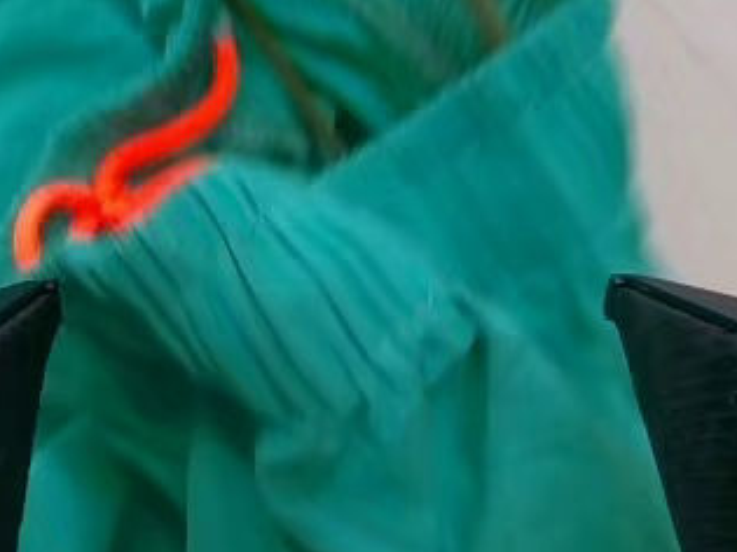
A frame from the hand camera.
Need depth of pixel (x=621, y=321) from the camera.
4.3 in
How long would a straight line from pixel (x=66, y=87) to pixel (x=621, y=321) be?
5.0 in
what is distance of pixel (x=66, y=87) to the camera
7.3 in
